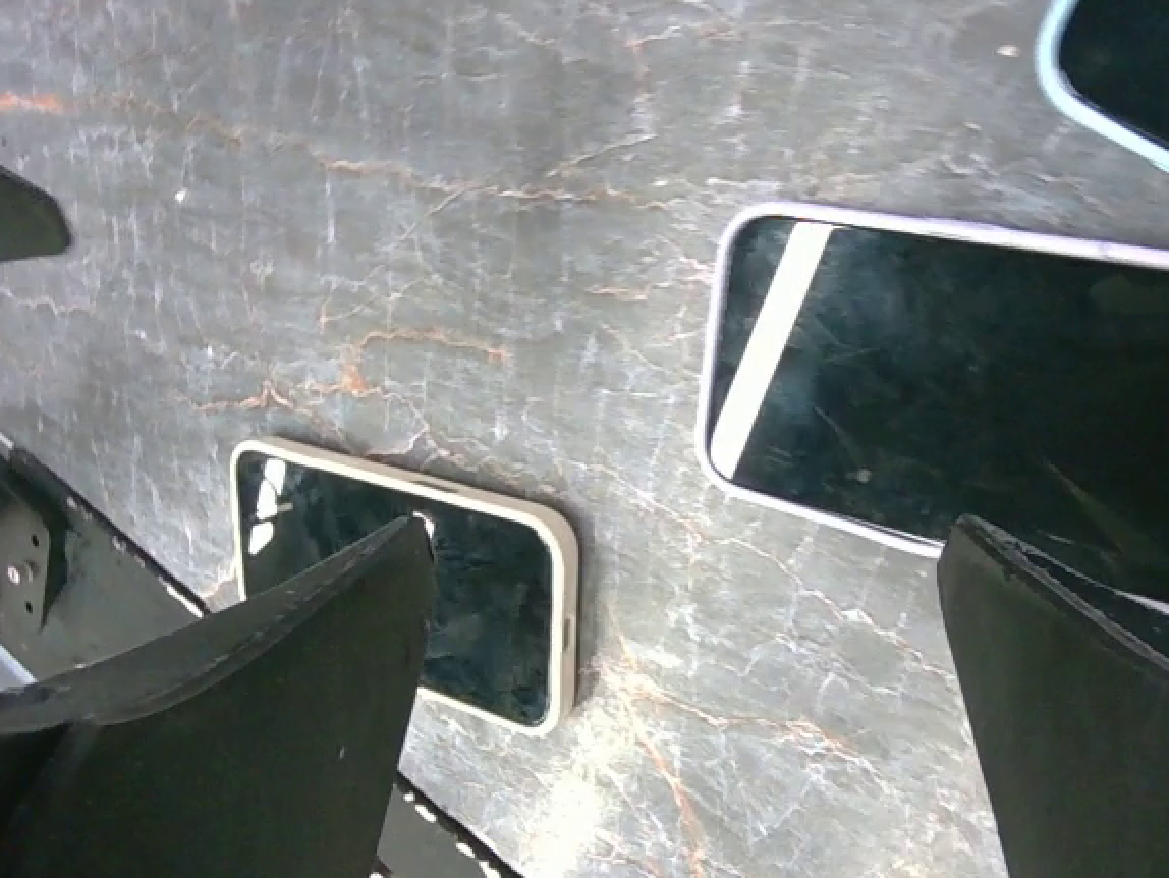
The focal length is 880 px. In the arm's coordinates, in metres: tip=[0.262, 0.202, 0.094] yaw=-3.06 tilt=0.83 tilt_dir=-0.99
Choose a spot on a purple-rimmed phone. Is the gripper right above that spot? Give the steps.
Purple-rimmed phone: pixel (1082, 402)
Going straight down, the gripper lands at: (831, 453)
Error right in the image ≈ 0.056 m
Error up in the image ≈ 0.017 m
Image right, in the arm's axes = (cos(yaw), sin(yaw)) = (cos(-3.06), sin(-3.06)) = (-0.997, -0.082)
Image up, in the arm's axes = (-sin(yaw), cos(yaw)) = (0.082, -0.997)
Move = error right × image right + error up × image up = 0.056 × (-0.997, -0.082) + 0.017 × (0.082, -0.997) = (-0.054, -0.022) m
Goal = tip + move = (0.262, 0.202) + (-0.054, -0.022) = (0.208, 0.180) m
Length of the move = √((-0.054)² + (-0.022)²) = 0.058 m
Lined up (within 0.02 m)? 0.058 ≥ 0.02, so no
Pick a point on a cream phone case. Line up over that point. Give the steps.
Cream phone case: pixel (563, 626)
Going straight down, the gripper lands at: (831, 453)
Error right in the image ≈ -0.083 m
Error up in the image ≈ -0.062 m
Image right, in the arm's axes = (cos(yaw), sin(yaw)) = (cos(-3.06), sin(-3.06)) = (-0.997, -0.082)
Image up, in the arm's axes = (-sin(yaw), cos(yaw)) = (0.082, -0.997)
Move = error right × image right + error up × image up = -0.083 × (-0.997, -0.082) + (-0.062) × (0.082, -0.997) = (0.078, 0.069) m
Goal = tip + move = (0.262, 0.202) + (0.078, 0.069) = (0.340, 0.271) m
Length of the move = √(0.078² + 0.069²) = 0.104 m
Lined up to begin with (within 0.02 m)? 0.104 ≥ 0.02, so no
